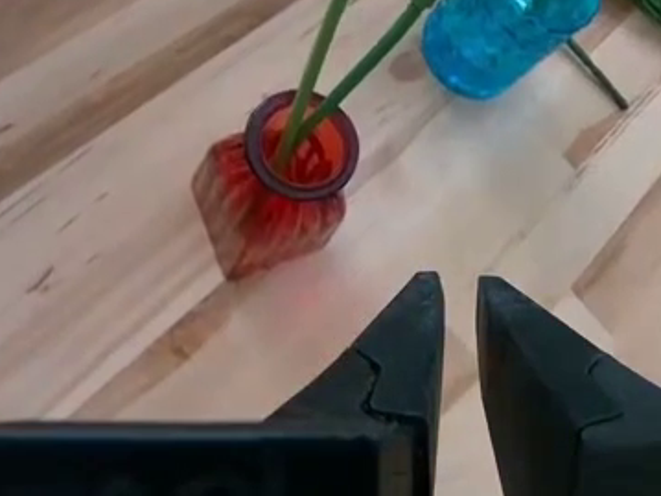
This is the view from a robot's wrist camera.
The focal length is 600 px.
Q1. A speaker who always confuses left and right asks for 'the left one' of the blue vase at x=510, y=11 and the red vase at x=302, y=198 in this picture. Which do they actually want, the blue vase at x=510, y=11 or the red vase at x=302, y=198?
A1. The blue vase.

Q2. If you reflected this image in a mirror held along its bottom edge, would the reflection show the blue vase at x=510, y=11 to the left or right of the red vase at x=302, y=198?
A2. Right.

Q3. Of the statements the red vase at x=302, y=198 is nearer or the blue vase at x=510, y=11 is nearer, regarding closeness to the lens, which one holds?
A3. The red vase is nearer.

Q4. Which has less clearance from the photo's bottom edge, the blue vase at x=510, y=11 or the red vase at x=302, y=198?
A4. The red vase.

